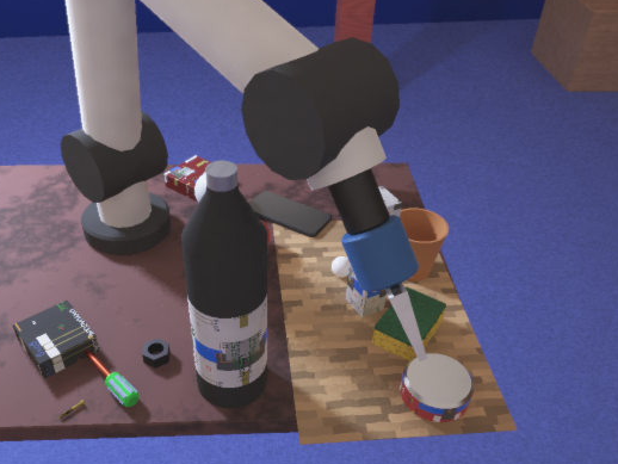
How long would a straight line from the phone at (290, 214) to the sponge at (394, 333) be? A rough figure will do.
=> ~326 mm
Give me the range from the camera to the phone at (290, 214). A rough figure will do.
=> ~1041 mm
Which one is deeper in the image, the point at (265, 63) or the nut at (156, 358)?
=> the nut at (156, 358)
What is the distance between the camera and the point at (482, 447)? A rough figure will do.
=> ~1679 mm
Which is closer to the camera if you compare the screwdriver at (116, 383) and the point at (241, 154)?
=> the screwdriver at (116, 383)
